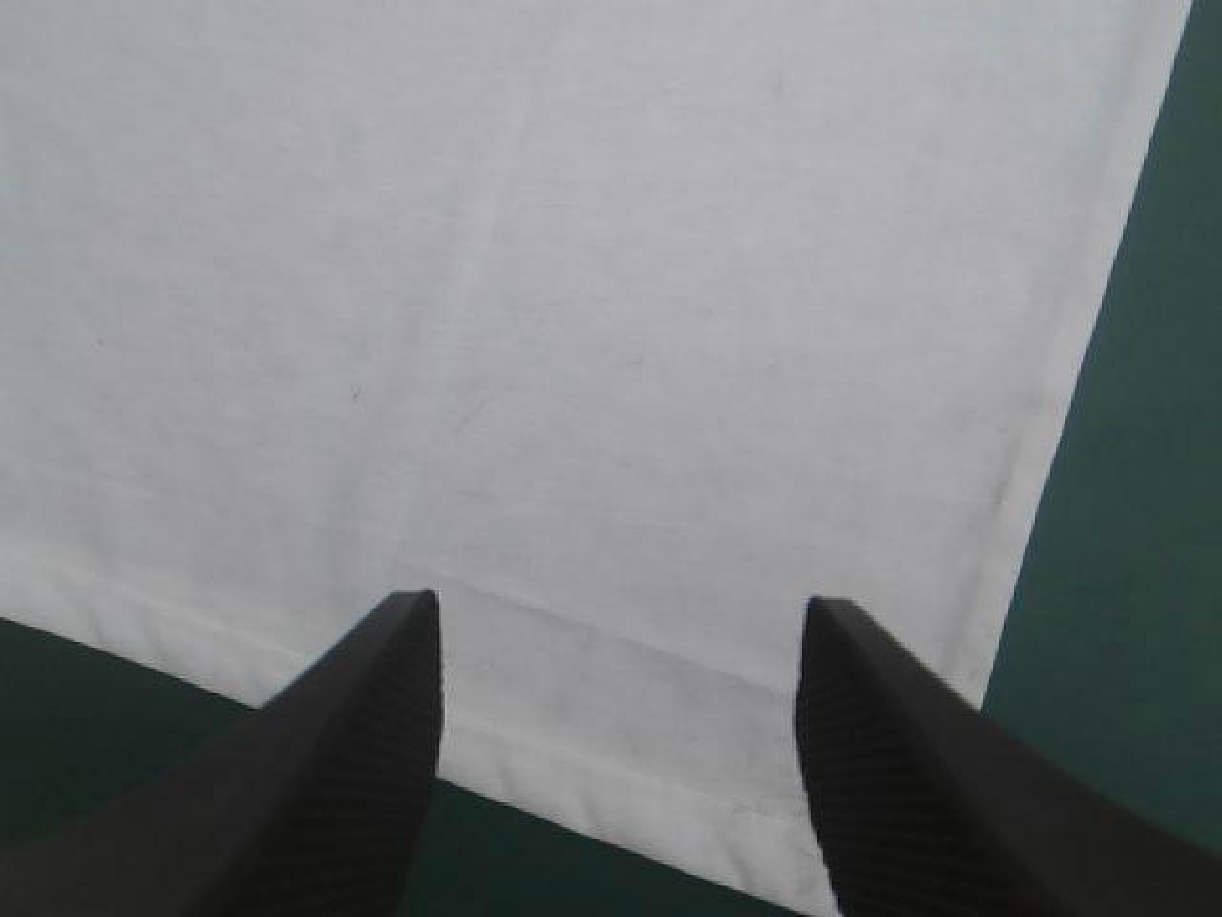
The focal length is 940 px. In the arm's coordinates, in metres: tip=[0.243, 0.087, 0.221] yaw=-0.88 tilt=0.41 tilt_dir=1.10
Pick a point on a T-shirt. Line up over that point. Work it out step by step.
T-shirt: at (573, 287)
Where the gripper would land: (697, 539)
Offset right in the image: about -0.037 m
Offset up in the image: about 0.070 m
Image right, in the arm's axes = (cos(yaw), sin(yaw)) = (cos(-0.88), sin(-0.88)) = (0.637, -0.771)
Image up, in the arm's axes = (-sin(yaw), cos(yaw)) = (0.771, 0.637)
Move = offset right * image right + offset up * image up = -0.037 * (0.637, -0.771) + 0.070 * (0.771, 0.637) = (0.030, 0.073) m
Target = tip + move = (0.243, 0.087) + (0.030, 0.073) = (0.273, 0.160) m
Length of the move = sqrt(0.030^2 + 0.073^2) = 0.079 m
Already lined up (within 0.02 m)? 0.079 >= 0.02, so no
